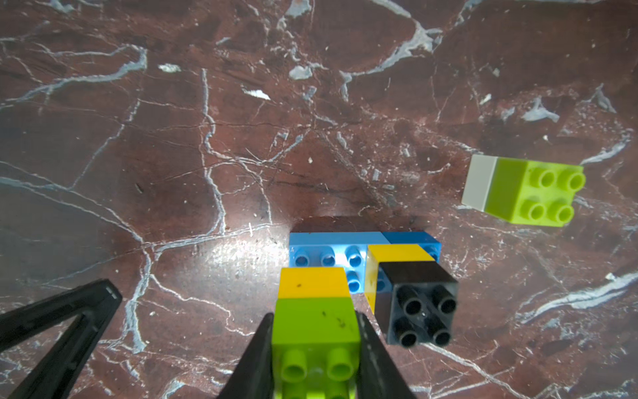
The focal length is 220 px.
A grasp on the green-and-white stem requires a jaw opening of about 1.3 in.
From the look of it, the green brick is 3.0 in from the camera.
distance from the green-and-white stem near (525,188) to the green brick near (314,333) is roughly 5.0 in
